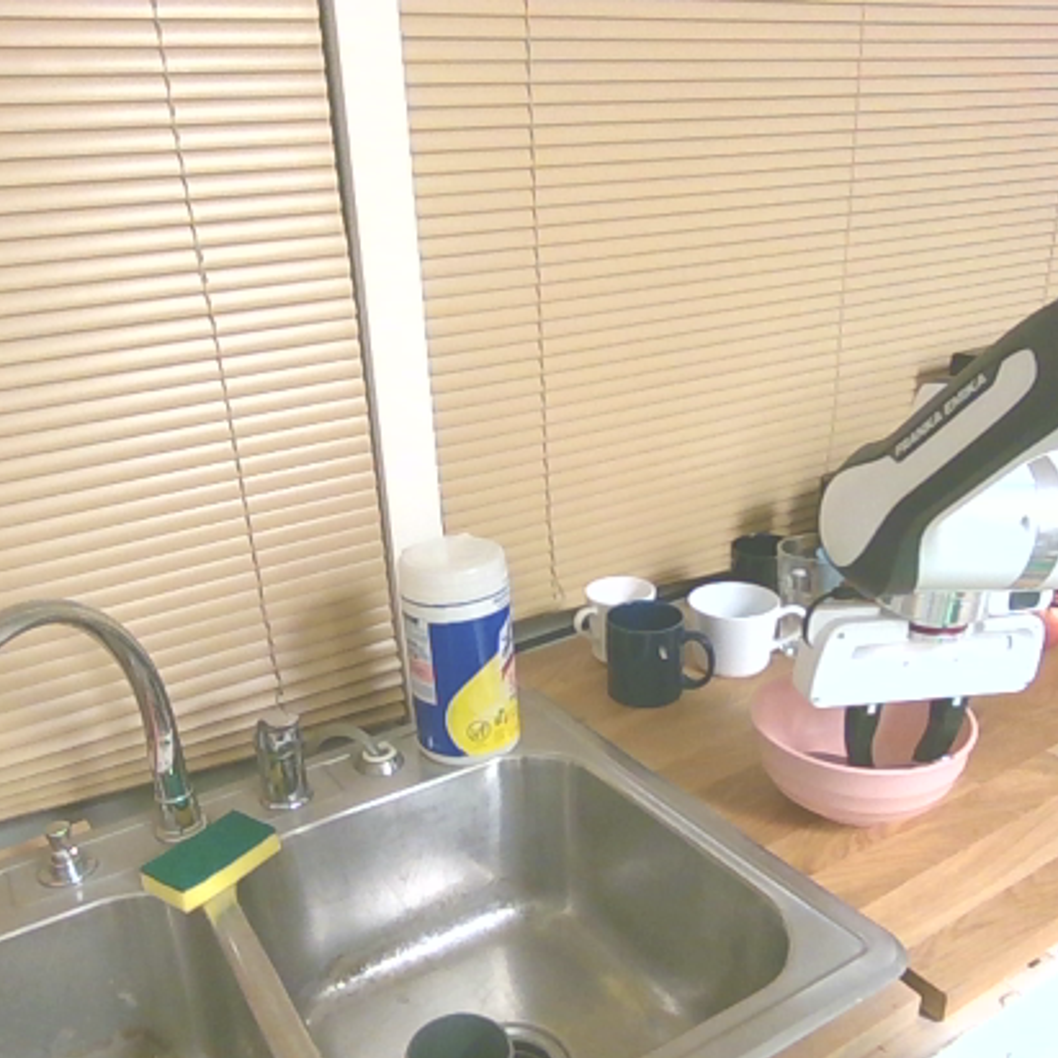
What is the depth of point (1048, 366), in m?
0.505
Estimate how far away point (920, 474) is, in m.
0.598
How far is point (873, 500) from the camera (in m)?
0.636
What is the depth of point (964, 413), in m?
0.563
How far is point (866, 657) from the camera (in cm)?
79.6
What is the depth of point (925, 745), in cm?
86.7
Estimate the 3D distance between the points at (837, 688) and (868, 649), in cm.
3.8
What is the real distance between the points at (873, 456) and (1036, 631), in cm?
27.1
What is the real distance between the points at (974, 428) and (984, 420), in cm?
0.8
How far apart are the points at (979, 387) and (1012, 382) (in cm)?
2.3
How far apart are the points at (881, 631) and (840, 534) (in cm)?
15.6
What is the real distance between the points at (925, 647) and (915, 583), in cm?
17.0
